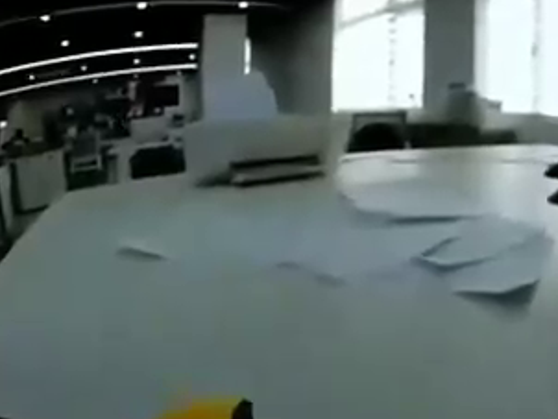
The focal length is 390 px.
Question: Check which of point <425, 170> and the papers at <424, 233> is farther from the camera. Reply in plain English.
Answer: It's point <425, 170>.

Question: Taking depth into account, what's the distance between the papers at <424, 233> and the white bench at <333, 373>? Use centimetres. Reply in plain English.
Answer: The distance is about 30.2 cm.

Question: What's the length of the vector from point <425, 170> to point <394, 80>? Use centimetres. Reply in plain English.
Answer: About 314.7 cm, straight-line.

